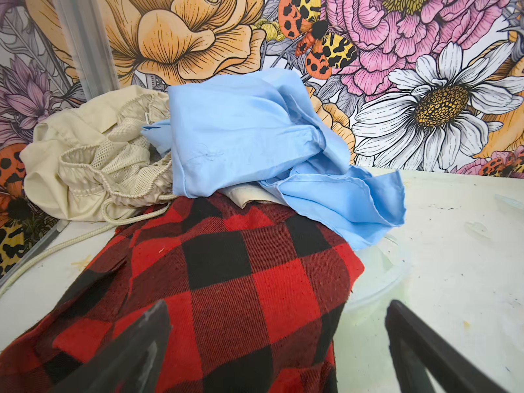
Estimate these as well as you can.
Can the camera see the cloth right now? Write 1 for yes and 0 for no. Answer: 1
